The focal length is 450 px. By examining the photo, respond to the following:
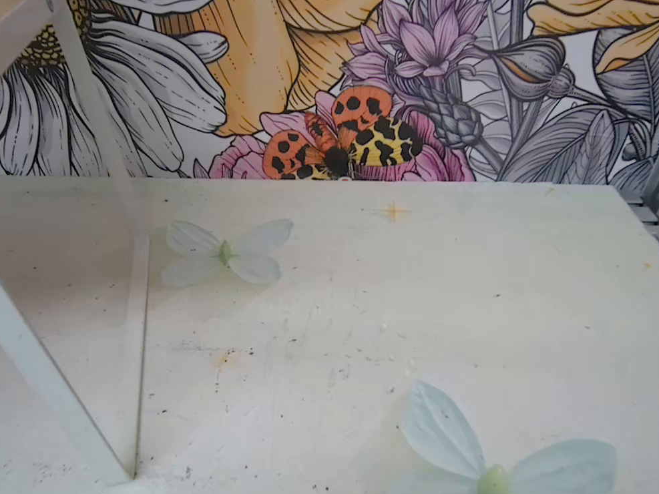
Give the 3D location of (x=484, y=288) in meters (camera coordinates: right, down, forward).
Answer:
(0.107, 0.029, 0.311)

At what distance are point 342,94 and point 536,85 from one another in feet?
0.55

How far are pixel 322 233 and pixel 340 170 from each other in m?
0.12

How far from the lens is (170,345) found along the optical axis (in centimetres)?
27.3

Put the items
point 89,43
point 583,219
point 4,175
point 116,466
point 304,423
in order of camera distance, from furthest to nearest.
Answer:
point 4,175 → point 89,43 → point 583,219 → point 304,423 → point 116,466

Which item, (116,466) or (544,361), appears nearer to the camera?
(116,466)

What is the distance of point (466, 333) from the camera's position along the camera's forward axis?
27.8 cm

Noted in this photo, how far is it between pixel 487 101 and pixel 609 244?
15.5 cm

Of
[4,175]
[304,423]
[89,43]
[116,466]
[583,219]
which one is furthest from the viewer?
[4,175]

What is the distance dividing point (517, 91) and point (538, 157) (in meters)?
0.07

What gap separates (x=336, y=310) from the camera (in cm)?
29.6

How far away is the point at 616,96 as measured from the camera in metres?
0.41

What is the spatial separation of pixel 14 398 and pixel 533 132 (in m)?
0.44

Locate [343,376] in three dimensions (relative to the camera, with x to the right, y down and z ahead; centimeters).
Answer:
(0.8, 7.1, 25.2)

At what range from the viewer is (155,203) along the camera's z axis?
1.329 feet

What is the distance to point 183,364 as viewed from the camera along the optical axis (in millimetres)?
260

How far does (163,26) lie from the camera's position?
40.3 cm

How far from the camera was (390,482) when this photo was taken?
0.20 meters

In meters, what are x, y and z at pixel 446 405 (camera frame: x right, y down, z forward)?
(0.063, 0.082, 0.236)

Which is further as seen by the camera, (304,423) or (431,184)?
(431,184)

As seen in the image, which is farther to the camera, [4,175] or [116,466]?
[4,175]

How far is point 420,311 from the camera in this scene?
11.57 inches

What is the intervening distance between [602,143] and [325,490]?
1.289 feet
